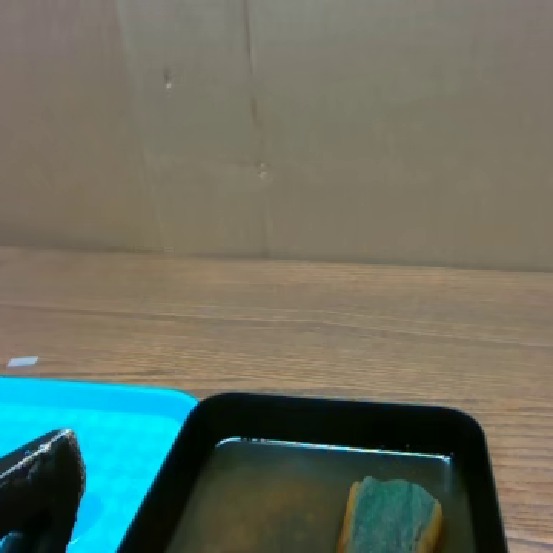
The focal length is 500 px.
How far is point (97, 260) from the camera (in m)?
0.67
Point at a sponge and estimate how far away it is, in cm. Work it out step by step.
Pixel: (392, 519)
Endpoints: (346, 514), (441, 514)
Apparent span = 441 − 346 = 95 px
Real span ≈ 5.0 cm
Distance from the camera = focal length × real span ÷ apparent span = 500 × 5.0 ÷ 95 = 26.3 cm
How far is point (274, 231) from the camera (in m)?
0.64
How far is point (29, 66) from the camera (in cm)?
59.9
